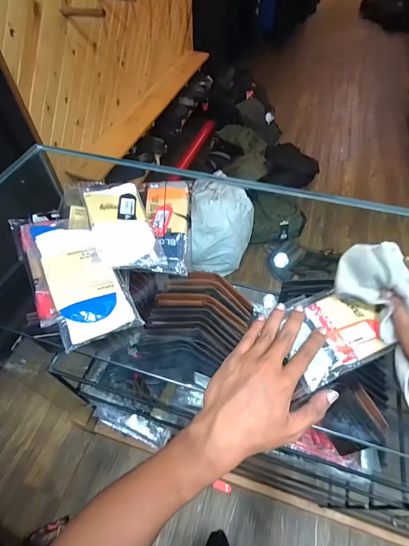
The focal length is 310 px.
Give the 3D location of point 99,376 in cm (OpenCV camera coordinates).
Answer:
(-32.2, 31.9, 93.6)

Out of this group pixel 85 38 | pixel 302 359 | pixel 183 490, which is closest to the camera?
pixel 183 490

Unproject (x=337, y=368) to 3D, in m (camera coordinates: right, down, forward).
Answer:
(0.156, 0.111, 0.360)

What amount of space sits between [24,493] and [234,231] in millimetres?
1532

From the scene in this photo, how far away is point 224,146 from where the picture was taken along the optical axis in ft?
7.639

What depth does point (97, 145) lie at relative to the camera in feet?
5.480

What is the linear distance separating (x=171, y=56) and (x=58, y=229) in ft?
7.311

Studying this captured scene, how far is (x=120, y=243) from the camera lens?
43.4 centimetres

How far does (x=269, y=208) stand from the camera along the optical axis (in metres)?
1.884

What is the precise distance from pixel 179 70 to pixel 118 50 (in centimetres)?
52.6

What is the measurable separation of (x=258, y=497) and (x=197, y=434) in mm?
1197

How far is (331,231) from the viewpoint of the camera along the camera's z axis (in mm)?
2016

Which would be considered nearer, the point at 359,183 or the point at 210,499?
the point at 210,499

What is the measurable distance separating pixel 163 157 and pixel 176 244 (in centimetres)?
174.3

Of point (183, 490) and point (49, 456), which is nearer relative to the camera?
point (183, 490)

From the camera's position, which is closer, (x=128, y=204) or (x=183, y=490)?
(x=183, y=490)

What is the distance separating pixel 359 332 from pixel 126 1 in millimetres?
1974

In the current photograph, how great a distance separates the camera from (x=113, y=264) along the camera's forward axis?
41.5cm

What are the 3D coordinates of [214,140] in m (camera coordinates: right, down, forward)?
(0.079, -1.033, 2.373)

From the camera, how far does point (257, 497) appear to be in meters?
1.232

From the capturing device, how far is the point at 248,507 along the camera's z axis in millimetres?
1218

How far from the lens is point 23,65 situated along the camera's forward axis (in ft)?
3.730

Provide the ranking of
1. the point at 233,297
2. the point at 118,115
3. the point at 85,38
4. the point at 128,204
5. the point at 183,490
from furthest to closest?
the point at 118,115, the point at 85,38, the point at 233,297, the point at 128,204, the point at 183,490
